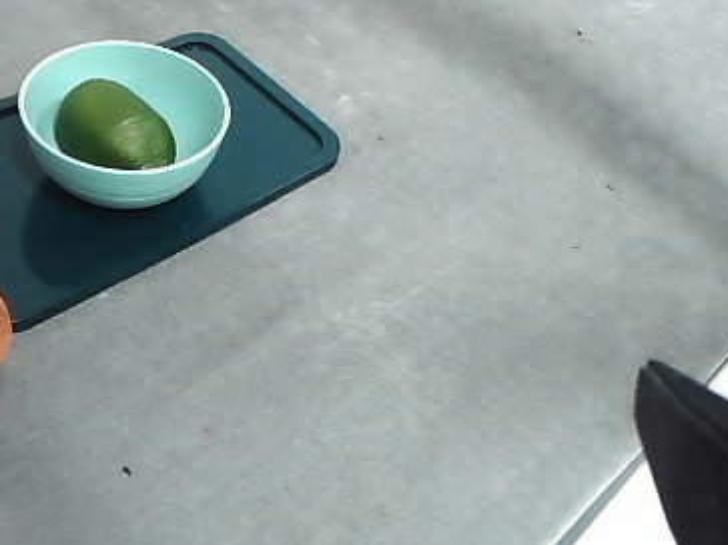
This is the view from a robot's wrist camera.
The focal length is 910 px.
[request] How far am I from the tray at [51, 251], measured at the fingertips? Answer in a sentence.
[reply] The gap is 42.1 centimeters.
[request] Looking at the image, is the avocado situated on the gripper's left or right? Tell me briefly.
[reply] Left, I think.
[request] Quick check: fingertips to the avocado, along the approach axis, how far? Tell me briefly.
[reply] Estimated 40.4 centimeters.
